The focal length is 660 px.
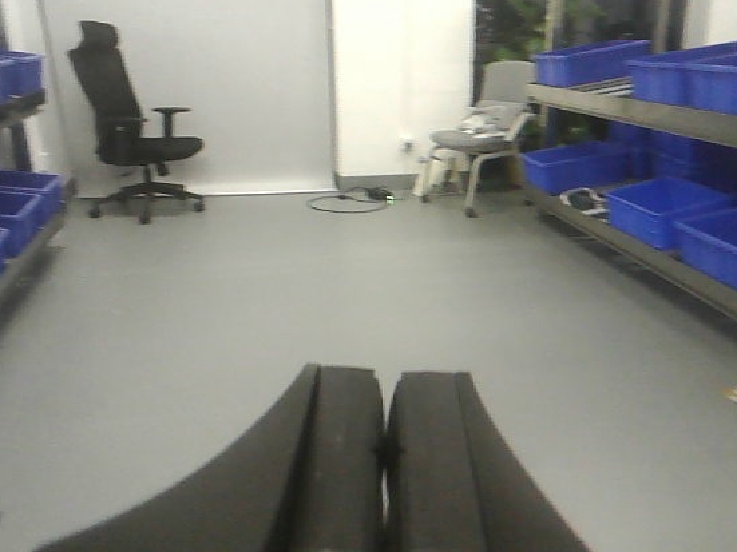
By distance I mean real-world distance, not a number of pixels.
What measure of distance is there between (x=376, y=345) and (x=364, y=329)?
0.136 meters

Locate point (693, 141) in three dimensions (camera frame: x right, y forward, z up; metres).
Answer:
(1.403, 2.850, 0.585)

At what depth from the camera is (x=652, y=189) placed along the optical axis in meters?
2.760

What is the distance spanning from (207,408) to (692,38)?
9.417ft

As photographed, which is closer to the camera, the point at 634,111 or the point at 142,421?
the point at 142,421

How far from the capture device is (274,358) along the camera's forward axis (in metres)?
2.212

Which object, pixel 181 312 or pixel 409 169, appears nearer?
pixel 181 312

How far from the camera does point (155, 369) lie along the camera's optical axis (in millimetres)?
2180

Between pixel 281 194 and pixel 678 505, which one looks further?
pixel 281 194

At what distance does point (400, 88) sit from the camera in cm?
416.2

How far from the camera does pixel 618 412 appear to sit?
1840mm

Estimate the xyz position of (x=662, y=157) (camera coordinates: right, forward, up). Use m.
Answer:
(1.382, 3.101, 0.561)

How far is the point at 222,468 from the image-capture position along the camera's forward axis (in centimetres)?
8.4

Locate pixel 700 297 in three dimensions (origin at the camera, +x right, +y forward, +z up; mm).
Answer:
(1133, 2271, -72)

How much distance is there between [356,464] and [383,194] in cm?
411.3

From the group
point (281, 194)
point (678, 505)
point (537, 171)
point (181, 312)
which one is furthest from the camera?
point (281, 194)

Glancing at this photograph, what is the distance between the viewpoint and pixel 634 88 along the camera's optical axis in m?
2.537

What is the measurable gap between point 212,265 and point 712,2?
263.0 cm

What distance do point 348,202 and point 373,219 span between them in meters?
0.459

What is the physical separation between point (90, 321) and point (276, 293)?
0.722m

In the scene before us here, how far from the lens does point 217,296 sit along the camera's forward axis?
9.087 feet

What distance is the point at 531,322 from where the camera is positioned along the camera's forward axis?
2.391 metres

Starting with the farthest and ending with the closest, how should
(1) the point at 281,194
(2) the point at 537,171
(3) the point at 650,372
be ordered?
1. (1) the point at 281,194
2. (2) the point at 537,171
3. (3) the point at 650,372
